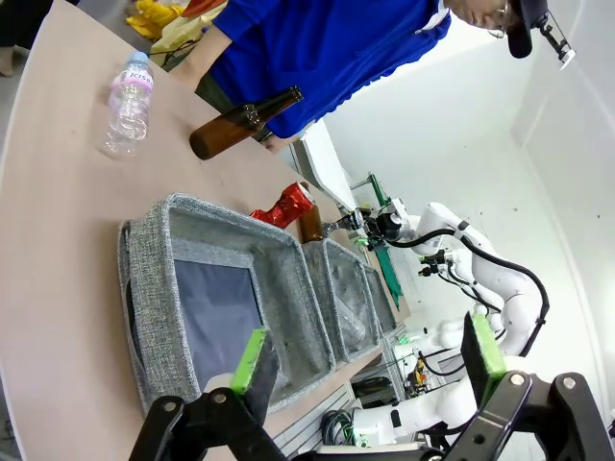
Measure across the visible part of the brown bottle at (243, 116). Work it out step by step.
True size ≈ 5.0 cm
Opposite edges: (238, 106), (254, 134)
Size in the image = √((254 − 238)² + (134 − 106)²) = 32 px
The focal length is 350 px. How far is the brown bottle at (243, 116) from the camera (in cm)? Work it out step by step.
Depth = focal length × true size ÷ size in the image = 350 × 5.0 ÷ 32 = 54.7 cm
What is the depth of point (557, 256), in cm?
295.2
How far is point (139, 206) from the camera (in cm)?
37.1
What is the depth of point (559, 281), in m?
2.913
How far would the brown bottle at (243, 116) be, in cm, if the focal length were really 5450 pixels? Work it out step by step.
Depth = focal length × true size ÷ size in the image = 5450 × 5.0 ÷ 32 = 851.6 cm
